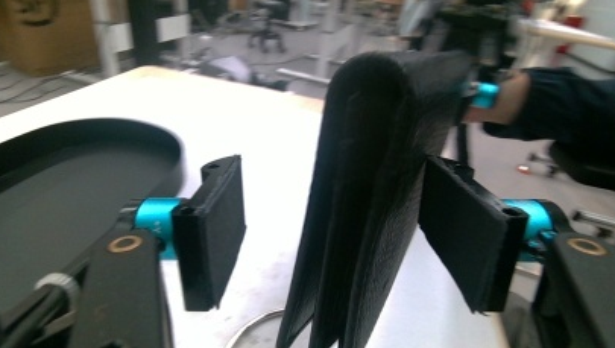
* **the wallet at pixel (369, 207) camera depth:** 85 millimetres
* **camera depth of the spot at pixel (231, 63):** 1936 millimetres
